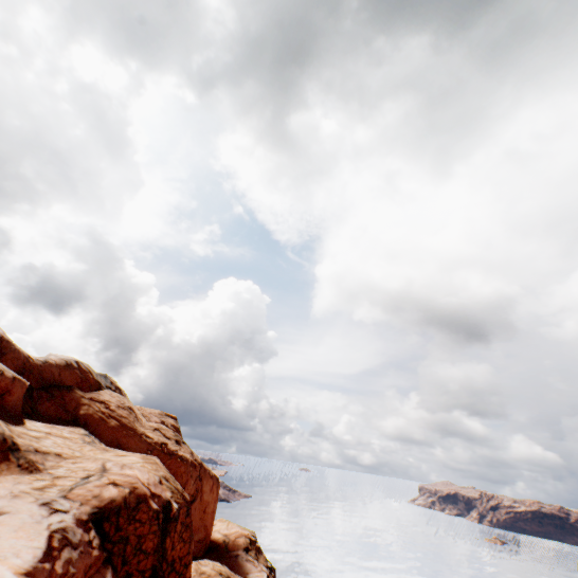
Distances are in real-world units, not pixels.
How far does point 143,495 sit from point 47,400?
1380 cm

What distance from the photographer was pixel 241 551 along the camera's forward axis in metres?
36.5

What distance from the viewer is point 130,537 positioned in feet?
46.3

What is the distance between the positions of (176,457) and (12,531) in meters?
20.5

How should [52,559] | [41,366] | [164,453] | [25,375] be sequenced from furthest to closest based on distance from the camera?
[164,453] > [41,366] > [25,375] > [52,559]

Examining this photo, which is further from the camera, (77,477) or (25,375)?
(25,375)

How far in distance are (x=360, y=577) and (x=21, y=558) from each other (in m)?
91.2

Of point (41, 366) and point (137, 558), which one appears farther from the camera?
point (41, 366)

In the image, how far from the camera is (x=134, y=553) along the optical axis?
13862 mm

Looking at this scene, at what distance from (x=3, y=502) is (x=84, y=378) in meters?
18.2

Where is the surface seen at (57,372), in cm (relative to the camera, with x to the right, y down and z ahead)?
(-1935, 710, 2678)

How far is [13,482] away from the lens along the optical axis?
13987 mm

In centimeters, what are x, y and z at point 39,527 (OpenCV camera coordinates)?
(-942, 907, 1173)

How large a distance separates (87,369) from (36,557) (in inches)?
898

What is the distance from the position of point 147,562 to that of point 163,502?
3.12m

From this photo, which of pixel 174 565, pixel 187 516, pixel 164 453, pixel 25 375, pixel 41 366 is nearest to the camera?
pixel 174 565

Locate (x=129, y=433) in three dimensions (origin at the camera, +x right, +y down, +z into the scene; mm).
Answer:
(-14166, 12971, 28491)

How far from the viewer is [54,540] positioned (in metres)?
11.4

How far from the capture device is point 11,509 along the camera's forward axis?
482 inches

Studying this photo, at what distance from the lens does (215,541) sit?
37.7 m

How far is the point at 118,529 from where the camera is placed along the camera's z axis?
1399 centimetres

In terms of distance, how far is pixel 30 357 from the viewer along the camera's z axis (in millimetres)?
24747

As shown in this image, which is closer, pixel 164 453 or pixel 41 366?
pixel 41 366
